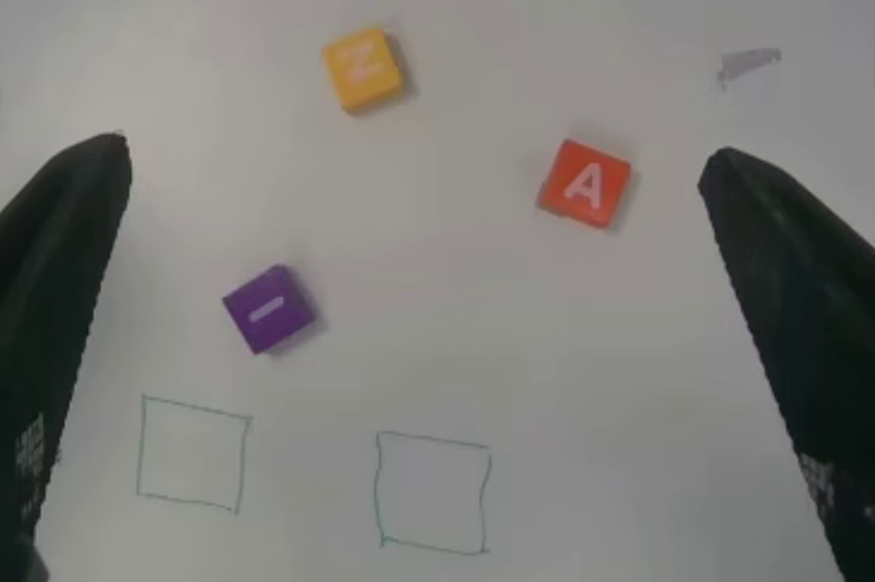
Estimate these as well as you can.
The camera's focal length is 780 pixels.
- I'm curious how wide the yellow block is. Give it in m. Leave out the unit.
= 0.029
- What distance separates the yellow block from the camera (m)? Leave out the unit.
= 0.346
